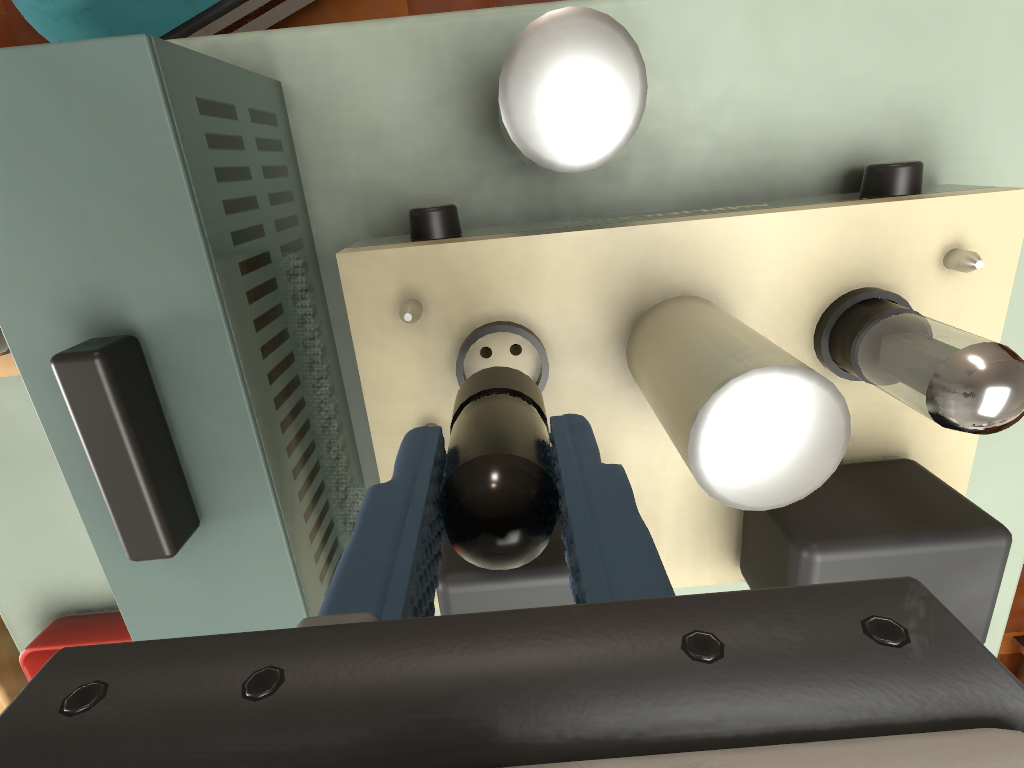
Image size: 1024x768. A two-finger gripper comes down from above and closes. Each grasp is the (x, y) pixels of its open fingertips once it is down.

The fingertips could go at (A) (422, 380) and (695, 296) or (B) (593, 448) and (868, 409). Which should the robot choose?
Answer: B

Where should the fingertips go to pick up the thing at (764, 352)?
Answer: [[649, 466], [815, 326]]

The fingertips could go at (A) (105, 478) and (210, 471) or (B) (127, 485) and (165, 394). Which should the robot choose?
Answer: A

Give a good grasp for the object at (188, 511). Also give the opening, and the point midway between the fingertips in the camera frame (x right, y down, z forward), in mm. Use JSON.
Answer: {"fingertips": [[54, 419], [222, 419]], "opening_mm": 53, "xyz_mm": [-117, 11, 181]}

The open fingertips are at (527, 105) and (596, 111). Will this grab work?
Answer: No

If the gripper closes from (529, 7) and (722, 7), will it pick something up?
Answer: No

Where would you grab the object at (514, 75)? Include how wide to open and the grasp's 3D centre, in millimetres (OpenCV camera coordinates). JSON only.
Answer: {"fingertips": [[501, 12], [619, 182]], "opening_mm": 66, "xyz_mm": [17, -96, 197]}

